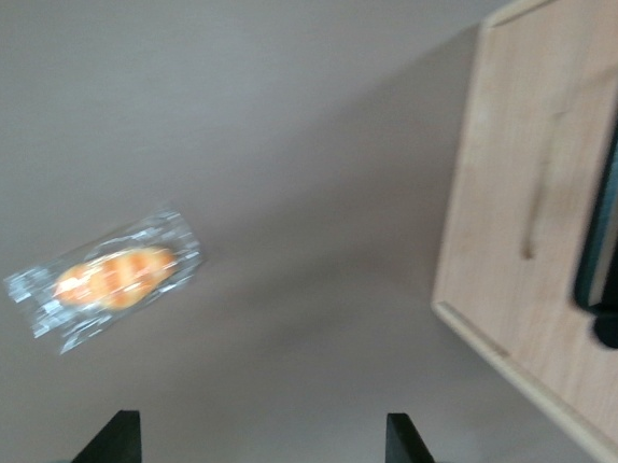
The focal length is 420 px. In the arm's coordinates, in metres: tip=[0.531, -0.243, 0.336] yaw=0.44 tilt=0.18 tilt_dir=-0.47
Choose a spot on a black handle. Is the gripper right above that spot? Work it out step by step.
Black handle: at (605, 214)
Going straight down, the gripper lands at: (246, 224)
Gap right in the image ≈ 0.211 m
Gap up in the image ≈ 0.051 m
Image right, in the arm's axes = (cos(yaw), sin(yaw)) = (cos(0.44), sin(0.44)) = (0.905, 0.426)
Image up, in the arm's axes = (-sin(yaw), cos(yaw)) = (-0.426, 0.905)
Move = gap right × image right + gap up × image up = 0.211 × (0.905, 0.426) + 0.051 × (-0.426, 0.905) = (0.169, 0.136) m
Goal = tip + move = (0.531, -0.243) + (0.169, 0.136) = (0.700, -0.107) m
Distance to move = √(0.169² + 0.136²) = 0.217 m
Lined up (within 0.02 m)? 0.217 ≥ 0.02, so no
